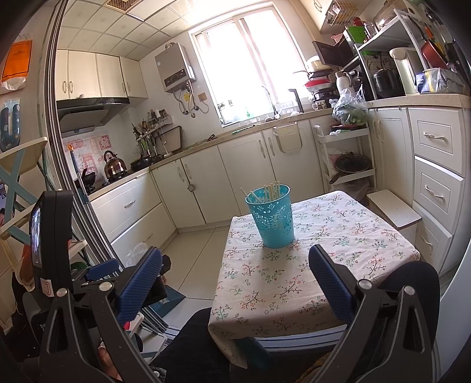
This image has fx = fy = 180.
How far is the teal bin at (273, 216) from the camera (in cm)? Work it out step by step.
Physical size ~ 10.9 cm
Edges: (254, 220), (292, 214)
Size in the image = sqrt((292 - 254)**2 + (220 - 214)**2) = 38 px
Depth = focal length * physical size / size in the image = 180 * 10.9 / 38 = 51.6 cm
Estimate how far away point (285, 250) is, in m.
0.49
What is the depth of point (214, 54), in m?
1.59
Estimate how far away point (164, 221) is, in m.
1.69
